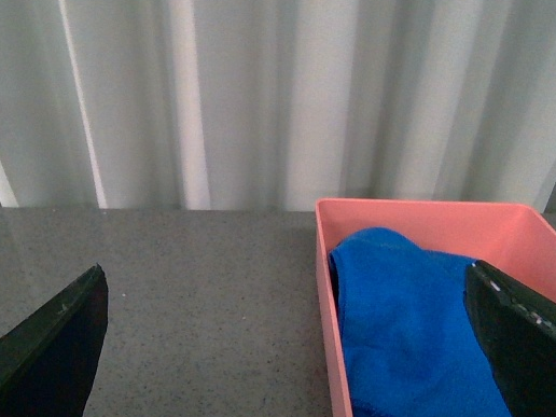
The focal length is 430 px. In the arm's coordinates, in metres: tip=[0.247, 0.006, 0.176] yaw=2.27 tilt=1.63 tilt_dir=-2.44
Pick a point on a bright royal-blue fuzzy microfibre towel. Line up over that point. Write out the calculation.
Bright royal-blue fuzzy microfibre towel: pixel (414, 329)
Going straight down, the gripper lands: below the image
Offset right in the image ≈ 0.132 m
Offset up in the image ≈ 0.187 m
Image right, in the arm's axes = (cos(yaw), sin(yaw)) = (cos(2.27), sin(2.27)) = (-0.644, 0.765)
Image up, in the arm's axes = (-sin(yaw), cos(yaw)) = (-0.765, -0.644)
Move = offset right × image right + offset up × image up = 0.132 × (-0.644, 0.765) + 0.187 × (-0.765, -0.644) = (-0.228, -0.019) m
Goal = tip + move = (0.247, 0.006) + (-0.228, -0.019) = (0.019, -0.013) m
Length of the move = √((-0.228)² + (-0.019)²) = 0.229 m
Lined up to begin with (within 0.02 m)? 0.229 ≥ 0.02, so no
